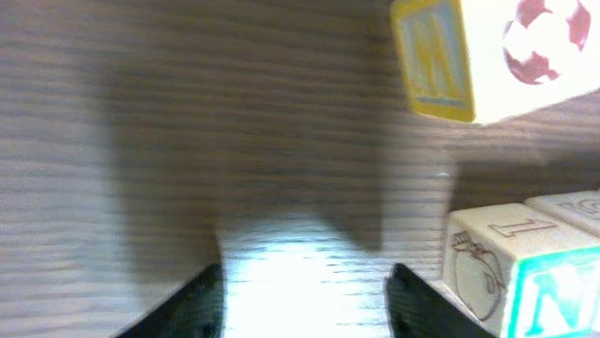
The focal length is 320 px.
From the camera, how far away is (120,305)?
0.096 m

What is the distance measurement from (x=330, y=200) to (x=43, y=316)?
0.092 m

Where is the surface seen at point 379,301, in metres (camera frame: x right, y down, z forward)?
(0.028, 0.047, 0.111)

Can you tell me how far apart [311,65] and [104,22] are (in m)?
0.052

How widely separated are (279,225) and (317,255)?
0.055ft

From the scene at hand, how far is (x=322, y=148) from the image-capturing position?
0.093 meters

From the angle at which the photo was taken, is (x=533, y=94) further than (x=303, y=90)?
No

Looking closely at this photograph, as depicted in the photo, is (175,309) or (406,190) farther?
(406,190)

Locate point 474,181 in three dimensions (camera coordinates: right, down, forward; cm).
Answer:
(5.8, 0.4, 10.4)

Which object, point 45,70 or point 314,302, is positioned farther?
point 314,302

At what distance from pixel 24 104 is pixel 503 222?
0.136 meters

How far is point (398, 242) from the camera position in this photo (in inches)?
4.15

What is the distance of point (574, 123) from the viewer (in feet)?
0.341

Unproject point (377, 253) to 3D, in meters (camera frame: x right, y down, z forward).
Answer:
(0.026, 0.029, 0.105)

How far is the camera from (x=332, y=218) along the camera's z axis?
3.91 inches

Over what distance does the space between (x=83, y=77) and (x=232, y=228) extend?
55 mm

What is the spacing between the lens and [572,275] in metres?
0.082

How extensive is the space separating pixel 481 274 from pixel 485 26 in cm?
6.9

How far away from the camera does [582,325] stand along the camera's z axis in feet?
0.285

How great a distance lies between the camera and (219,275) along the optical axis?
0.091m

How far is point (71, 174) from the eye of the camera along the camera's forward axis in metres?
0.084
